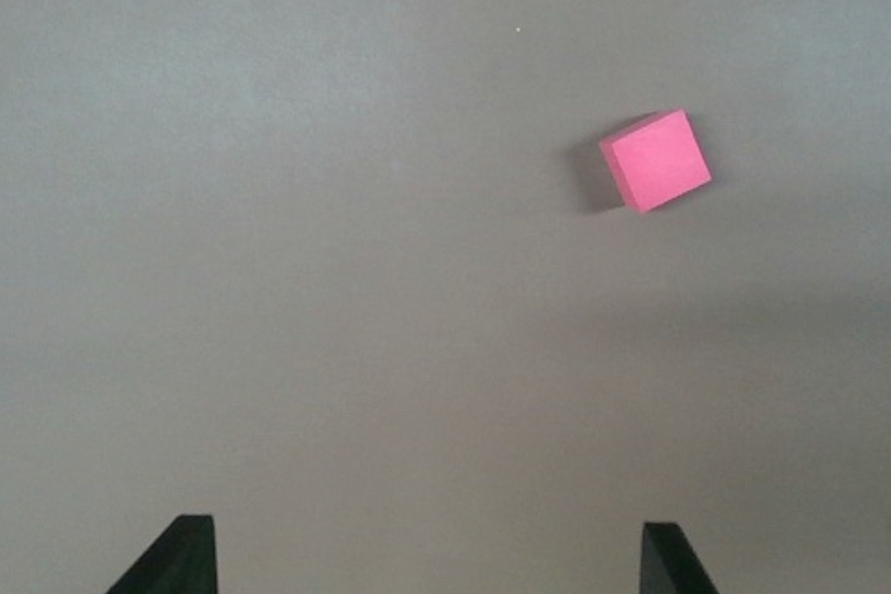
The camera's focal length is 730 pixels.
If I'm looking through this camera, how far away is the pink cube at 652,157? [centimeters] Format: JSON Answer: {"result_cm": 54.8}
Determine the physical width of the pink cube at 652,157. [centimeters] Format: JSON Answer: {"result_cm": 6.5}
